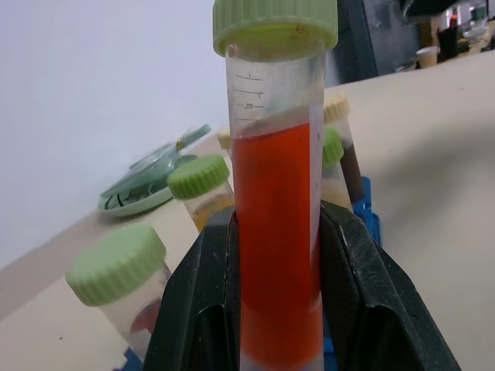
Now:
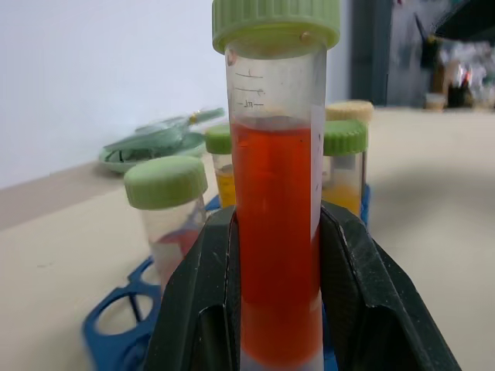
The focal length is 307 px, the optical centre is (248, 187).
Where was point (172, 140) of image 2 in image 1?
[164, 170]
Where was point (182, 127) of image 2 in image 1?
[171, 154]
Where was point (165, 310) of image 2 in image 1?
on the gripper
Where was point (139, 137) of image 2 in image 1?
[133, 175]
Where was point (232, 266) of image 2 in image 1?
on the gripper
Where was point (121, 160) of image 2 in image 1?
[120, 203]
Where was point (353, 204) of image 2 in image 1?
hidden
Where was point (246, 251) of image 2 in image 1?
on the gripper
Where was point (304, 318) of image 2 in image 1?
on the gripper
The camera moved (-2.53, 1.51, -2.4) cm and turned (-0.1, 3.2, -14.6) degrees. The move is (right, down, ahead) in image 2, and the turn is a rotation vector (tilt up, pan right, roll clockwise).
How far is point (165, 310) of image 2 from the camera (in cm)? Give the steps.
Match in image 1: it moves with the camera, so can't triangulate
Depth by eye ~ 5.8 cm
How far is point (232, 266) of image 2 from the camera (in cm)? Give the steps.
Match in image 1: it moves with the camera, so can't triangulate
Depth by eye ~ 7.1 cm
